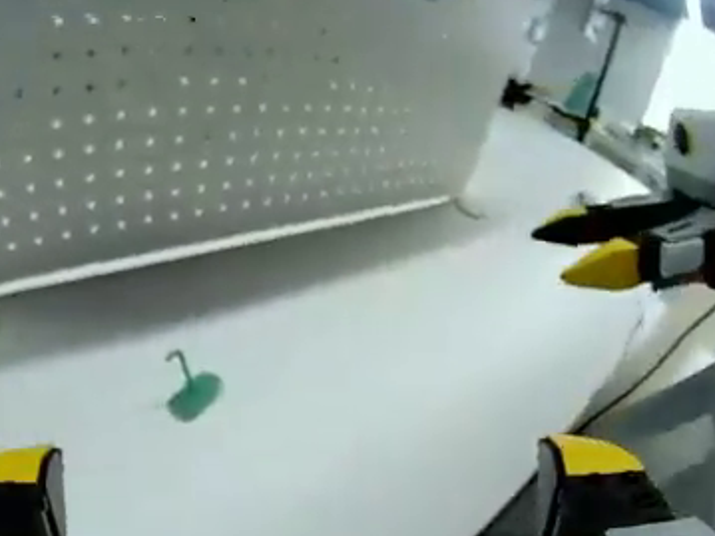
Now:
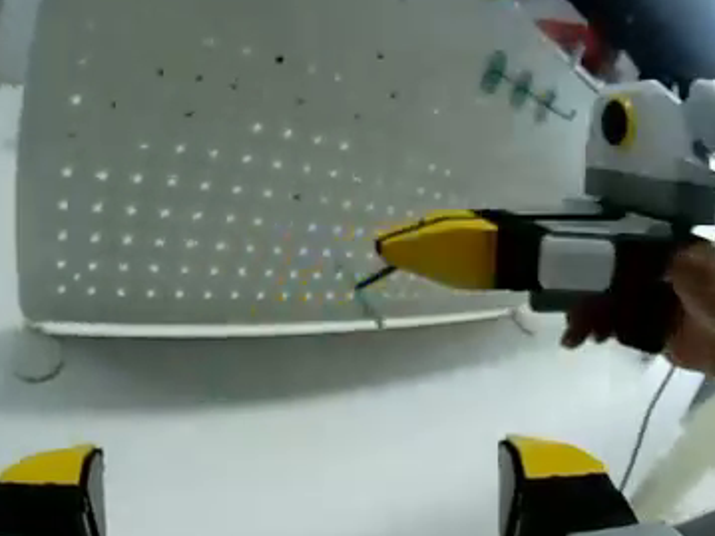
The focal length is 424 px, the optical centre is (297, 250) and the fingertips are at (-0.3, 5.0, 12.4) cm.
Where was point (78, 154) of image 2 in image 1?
out of view
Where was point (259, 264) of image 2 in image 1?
[167, 185]
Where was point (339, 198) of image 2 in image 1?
[248, 126]
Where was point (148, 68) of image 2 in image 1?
[23, 28]
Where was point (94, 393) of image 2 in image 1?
[34, 342]
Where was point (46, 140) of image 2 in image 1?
out of view
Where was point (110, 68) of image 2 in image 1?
out of view
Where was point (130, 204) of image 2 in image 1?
[26, 153]
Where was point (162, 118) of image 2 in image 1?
[37, 66]
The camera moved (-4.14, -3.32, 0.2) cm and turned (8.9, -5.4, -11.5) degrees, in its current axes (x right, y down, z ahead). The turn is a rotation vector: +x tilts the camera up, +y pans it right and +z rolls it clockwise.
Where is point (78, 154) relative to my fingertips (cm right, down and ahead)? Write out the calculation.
Same point in image 1: out of view, so can't triangulate
Estimated depth ≈ 25.6 cm
Right of the camera ≈ -14.9 cm
Down from the camera ≈ -6.5 cm
From the fingertips = (right, down, depth) - fingertips = (-14.9, -6.5, 25.6) - (-0.3, 5.0, 12.4) = (-14.6, -11.5, 13.2) cm
Would closing now pinch that exact spot? no
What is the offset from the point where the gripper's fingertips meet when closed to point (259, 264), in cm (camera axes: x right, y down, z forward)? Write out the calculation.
Same point in image 1: (167, 185)
Lens distortion: too large to triangulate
Estimated depth ≈ 37.3 cm
Right of the camera = (x - centre x) × depth / focal length = (259 - 297) × 37.3 / 424 = -3.3 cm
Down from the camera = (y - centre y) × depth / focal length = (264 - 250) × 37.3 / 424 = 1.2 cm
From the fingertips = (right, down, depth) - fingertips = (-3.3, 1.2, 37.3) - (-0.3, 5.0, 12.4) = (-3.0, -3.8, 24.9) cm
Would closing now pinch that exact spot? no
